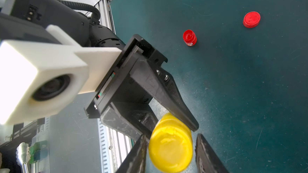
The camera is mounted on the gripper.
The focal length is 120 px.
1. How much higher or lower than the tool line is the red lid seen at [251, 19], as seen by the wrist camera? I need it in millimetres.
71 up
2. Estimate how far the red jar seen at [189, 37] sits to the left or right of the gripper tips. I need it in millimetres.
54 to the right
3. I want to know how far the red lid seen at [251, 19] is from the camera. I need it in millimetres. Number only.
280
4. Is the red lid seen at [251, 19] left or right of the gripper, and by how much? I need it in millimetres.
196 to the right
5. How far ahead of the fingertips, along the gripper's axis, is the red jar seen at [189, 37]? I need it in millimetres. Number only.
259
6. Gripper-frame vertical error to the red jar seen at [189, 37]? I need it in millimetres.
28 up
